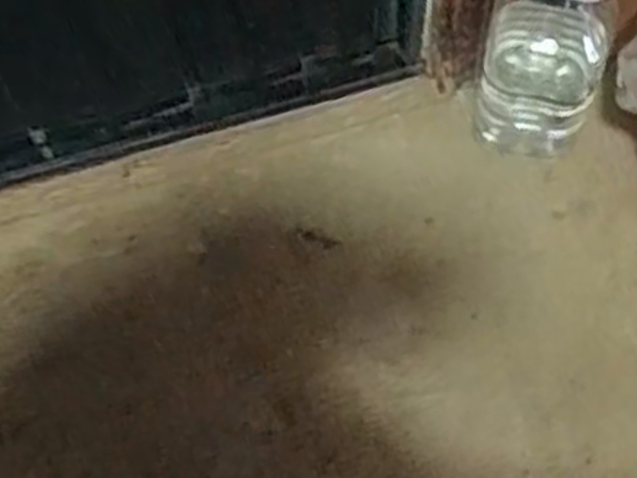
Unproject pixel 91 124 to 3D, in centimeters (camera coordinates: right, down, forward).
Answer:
(-22.3, -11.1, 95.2)

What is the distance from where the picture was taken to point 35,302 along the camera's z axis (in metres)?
0.948

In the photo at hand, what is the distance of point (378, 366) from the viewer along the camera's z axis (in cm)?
88.6

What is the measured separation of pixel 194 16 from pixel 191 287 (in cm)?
26.4

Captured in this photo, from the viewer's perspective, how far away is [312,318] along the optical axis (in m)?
0.930

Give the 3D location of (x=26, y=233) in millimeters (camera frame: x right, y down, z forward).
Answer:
(-294, -3, 969)

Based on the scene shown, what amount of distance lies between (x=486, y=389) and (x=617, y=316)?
0.160m

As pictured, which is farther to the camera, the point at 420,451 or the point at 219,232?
the point at 219,232

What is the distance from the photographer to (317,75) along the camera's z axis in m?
0.979

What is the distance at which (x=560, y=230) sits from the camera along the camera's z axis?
0.953 m

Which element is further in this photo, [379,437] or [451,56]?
[451,56]

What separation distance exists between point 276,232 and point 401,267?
136mm

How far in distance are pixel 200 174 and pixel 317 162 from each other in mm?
123

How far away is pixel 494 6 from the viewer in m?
0.923

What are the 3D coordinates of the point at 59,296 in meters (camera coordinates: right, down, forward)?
(-0.259, 0.060, 0.951)

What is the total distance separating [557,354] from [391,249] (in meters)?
0.202

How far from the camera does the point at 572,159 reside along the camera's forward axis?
967 millimetres

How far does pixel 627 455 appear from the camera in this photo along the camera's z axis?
32.71 inches

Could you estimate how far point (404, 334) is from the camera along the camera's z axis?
90.7 centimetres

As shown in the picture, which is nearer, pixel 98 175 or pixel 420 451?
pixel 420 451

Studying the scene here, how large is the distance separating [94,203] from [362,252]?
28.1 cm
